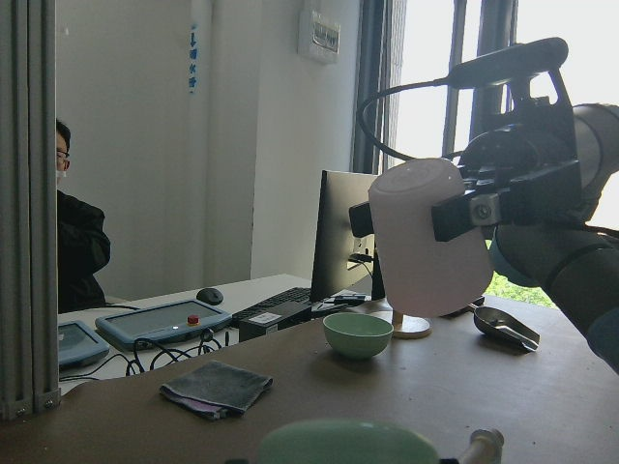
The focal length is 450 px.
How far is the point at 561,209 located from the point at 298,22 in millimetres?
2647

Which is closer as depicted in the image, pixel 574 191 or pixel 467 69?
pixel 574 191

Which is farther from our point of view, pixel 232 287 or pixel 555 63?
pixel 232 287

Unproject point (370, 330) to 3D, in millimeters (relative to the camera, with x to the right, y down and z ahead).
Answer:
(121, 190, 895)

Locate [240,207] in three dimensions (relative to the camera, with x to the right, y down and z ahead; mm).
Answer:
(-403, -159, 2607)

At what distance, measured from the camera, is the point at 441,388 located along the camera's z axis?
0.73m

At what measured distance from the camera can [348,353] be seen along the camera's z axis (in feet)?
2.66

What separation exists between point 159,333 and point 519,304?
997 mm

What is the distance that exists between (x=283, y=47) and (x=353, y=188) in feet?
5.52

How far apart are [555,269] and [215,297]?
1217 millimetres

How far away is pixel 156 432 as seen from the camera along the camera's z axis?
1.840ft

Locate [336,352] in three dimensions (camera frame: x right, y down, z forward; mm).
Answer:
(50, 224, 855)

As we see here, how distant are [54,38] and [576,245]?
24.23 inches

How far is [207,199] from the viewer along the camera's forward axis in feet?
8.93

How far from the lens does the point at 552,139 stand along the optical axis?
342 millimetres

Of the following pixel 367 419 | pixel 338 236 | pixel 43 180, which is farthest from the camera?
pixel 338 236

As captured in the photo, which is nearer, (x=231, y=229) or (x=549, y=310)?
(x=549, y=310)

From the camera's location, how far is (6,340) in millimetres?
545

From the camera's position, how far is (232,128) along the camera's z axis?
8.452ft

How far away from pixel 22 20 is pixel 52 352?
41.2cm

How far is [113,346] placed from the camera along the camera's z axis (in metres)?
1.07

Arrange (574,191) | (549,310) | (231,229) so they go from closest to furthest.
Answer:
(574,191)
(549,310)
(231,229)

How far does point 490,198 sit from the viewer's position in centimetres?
30.2
